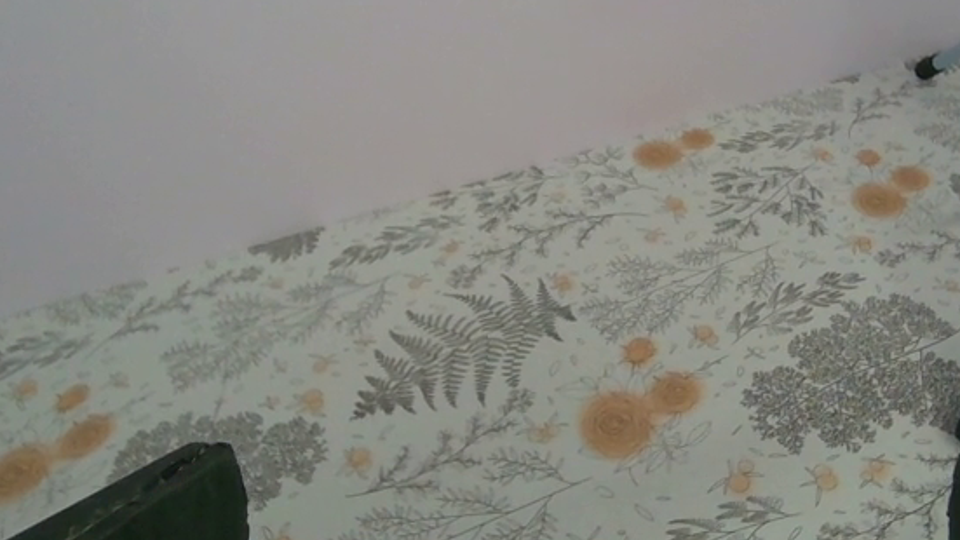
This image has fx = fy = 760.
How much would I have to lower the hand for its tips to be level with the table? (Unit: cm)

30.1 cm.

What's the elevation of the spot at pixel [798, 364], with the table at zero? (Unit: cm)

0.0 cm.

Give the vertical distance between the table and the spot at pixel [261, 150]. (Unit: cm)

8.0 cm.

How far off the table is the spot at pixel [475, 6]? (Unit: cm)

15.1 cm.

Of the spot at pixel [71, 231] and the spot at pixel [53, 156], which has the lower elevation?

The spot at pixel [71, 231].

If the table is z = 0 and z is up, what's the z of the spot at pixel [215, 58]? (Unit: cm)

15.7 cm.

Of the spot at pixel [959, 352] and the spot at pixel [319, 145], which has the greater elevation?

The spot at pixel [319, 145].

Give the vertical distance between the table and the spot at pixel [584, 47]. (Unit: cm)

9.8 cm.

